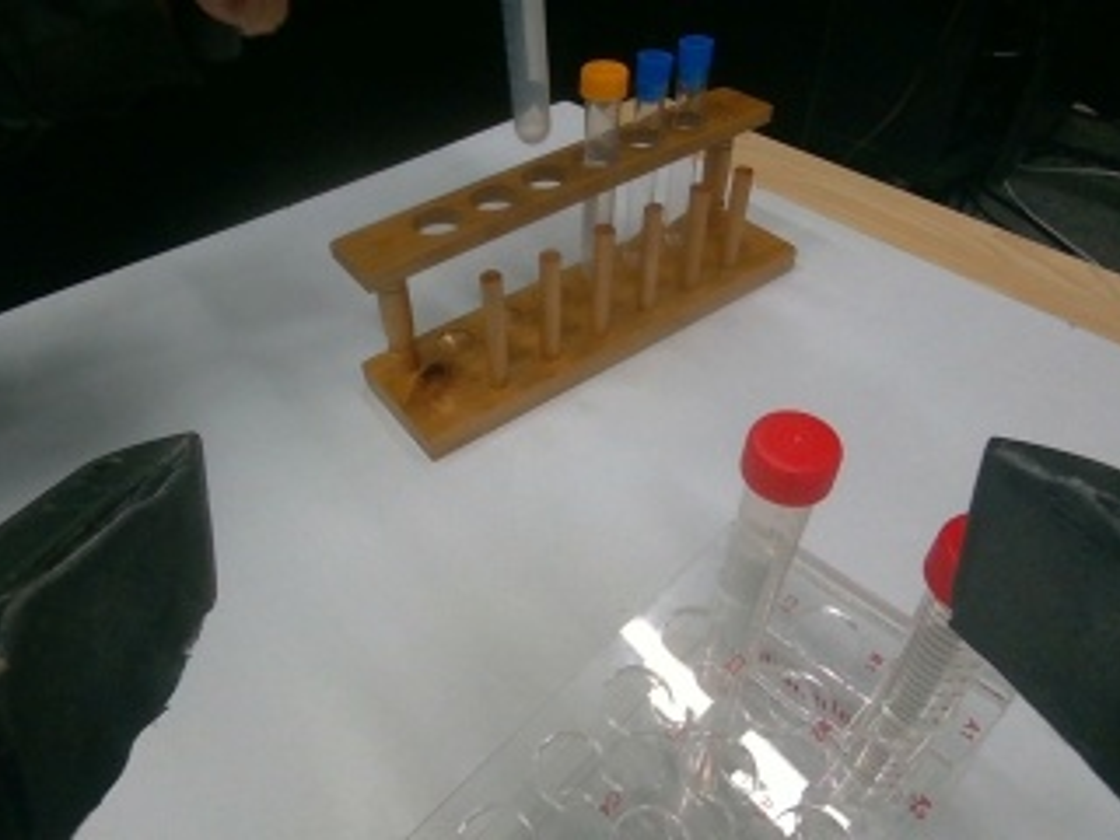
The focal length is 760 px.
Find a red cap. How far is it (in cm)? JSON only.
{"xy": [796, 449], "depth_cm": 16.8}
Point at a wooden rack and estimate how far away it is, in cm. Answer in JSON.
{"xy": [460, 376], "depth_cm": 36.5}
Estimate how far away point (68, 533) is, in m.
0.064
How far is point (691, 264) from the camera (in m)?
0.388
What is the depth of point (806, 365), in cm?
37.6
